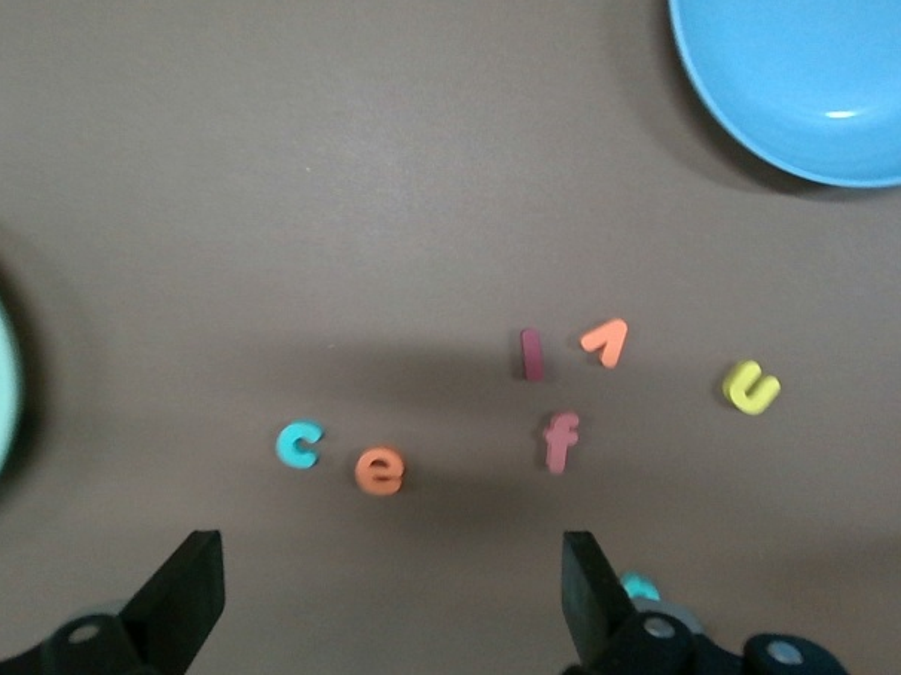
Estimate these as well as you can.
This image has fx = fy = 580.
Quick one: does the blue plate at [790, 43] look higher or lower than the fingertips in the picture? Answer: higher
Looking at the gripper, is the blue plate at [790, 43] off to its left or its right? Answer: right
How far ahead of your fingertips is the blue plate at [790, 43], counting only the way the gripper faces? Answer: 5.7 inches
